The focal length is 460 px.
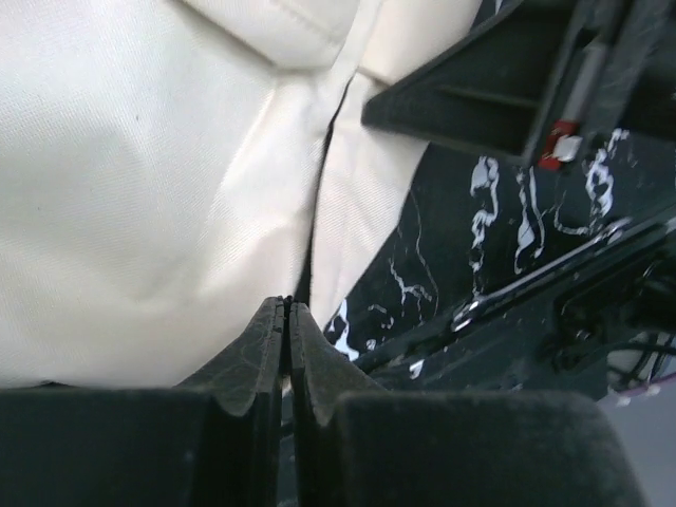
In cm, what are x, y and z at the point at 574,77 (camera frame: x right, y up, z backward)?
(9.0, 6.7, -18.4)

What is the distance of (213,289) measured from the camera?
224mm

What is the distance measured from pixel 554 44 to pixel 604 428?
0.195m

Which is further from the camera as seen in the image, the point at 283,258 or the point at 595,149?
the point at 283,258

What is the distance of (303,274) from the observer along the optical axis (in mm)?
237

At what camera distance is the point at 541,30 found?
19.1cm

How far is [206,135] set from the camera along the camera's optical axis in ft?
0.671

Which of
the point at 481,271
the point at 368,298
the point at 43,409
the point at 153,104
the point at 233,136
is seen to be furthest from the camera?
the point at 481,271

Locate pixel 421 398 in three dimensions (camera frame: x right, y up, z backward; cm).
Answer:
(0.6, -1.1, -3.4)

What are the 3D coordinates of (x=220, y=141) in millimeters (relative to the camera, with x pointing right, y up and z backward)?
(-55, 53, -210)

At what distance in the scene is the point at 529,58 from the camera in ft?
0.638

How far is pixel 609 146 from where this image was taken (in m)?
0.351

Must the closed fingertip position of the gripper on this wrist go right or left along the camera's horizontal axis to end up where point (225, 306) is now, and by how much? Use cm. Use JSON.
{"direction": "left", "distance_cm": 4.0}

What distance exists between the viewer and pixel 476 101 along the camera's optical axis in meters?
0.207

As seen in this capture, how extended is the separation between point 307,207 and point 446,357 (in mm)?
161

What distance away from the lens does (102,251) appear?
0.193 meters

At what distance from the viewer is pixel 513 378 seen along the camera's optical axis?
362 millimetres

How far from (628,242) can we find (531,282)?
4.16 inches

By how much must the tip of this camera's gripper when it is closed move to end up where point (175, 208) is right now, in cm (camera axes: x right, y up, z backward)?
(-5.8, 4.0, -5.7)

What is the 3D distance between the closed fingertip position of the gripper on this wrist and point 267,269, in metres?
0.085

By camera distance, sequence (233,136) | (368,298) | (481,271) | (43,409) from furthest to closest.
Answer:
1. (481,271)
2. (368,298)
3. (233,136)
4. (43,409)

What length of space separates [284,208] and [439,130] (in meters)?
0.082

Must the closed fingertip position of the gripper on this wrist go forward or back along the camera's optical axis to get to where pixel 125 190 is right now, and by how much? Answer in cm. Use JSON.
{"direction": "forward", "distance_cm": 4.1}

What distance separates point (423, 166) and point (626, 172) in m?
0.190

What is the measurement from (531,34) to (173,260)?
18.2 centimetres

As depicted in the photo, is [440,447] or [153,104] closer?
[440,447]

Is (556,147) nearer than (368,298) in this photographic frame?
Yes
